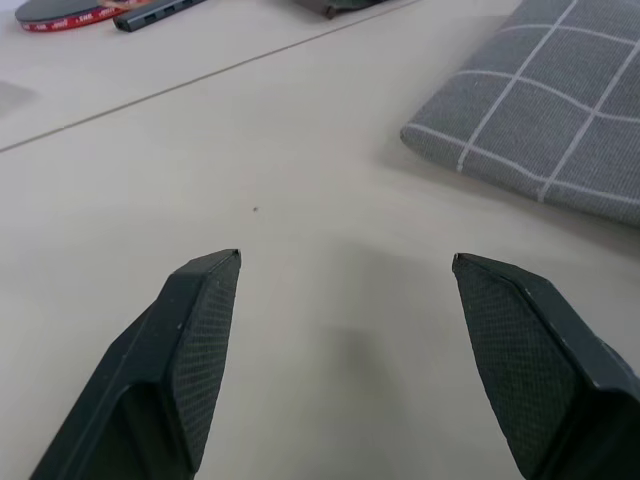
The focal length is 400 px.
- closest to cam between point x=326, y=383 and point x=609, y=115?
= point x=326, y=383
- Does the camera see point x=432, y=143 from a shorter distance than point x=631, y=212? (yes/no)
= no
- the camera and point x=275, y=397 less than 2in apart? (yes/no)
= no
